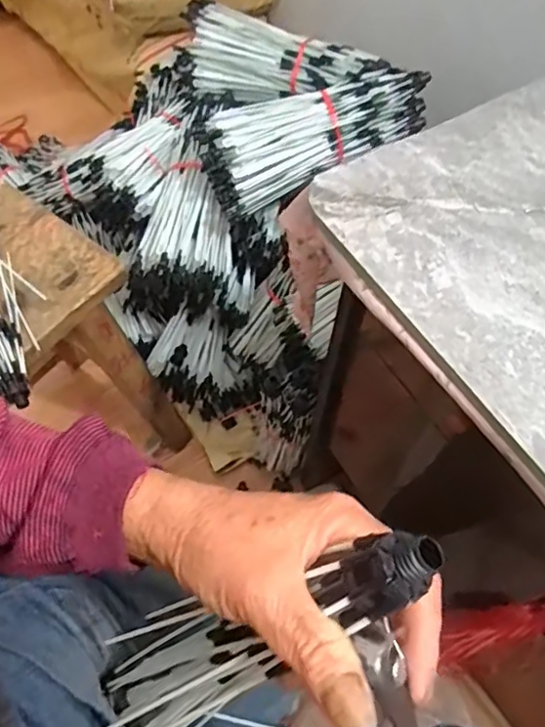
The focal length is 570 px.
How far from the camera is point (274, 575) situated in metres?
0.22

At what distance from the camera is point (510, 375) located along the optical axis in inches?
13.85

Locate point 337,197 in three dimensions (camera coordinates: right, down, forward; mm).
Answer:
(48, -122, 419)

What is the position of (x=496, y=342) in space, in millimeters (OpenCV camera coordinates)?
(144, -13, 364)

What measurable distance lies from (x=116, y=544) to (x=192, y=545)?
0.146 feet

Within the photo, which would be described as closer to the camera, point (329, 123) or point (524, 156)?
point (524, 156)

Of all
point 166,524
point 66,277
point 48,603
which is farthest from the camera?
point 66,277

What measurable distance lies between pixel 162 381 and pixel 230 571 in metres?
0.78

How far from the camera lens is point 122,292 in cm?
112.4

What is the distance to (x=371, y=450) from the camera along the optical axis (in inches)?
47.39

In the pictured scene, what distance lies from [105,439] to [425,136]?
1.160ft

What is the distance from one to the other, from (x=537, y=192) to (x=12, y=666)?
0.48 meters

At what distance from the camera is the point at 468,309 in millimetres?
375

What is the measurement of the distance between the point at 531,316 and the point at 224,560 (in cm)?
26.5

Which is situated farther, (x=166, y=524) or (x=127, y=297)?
(x=127, y=297)

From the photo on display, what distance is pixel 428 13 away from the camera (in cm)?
142.8

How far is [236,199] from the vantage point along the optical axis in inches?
31.82

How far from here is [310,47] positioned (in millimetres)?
893

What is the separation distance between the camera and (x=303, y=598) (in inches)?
8.48

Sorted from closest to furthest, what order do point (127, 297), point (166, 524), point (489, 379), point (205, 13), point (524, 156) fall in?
point (166, 524) < point (489, 379) < point (524, 156) < point (205, 13) < point (127, 297)

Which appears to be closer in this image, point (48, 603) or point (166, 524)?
point (166, 524)

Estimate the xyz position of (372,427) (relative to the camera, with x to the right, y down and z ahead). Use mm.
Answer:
(214, 136, 1209)

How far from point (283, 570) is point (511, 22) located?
1.76 meters
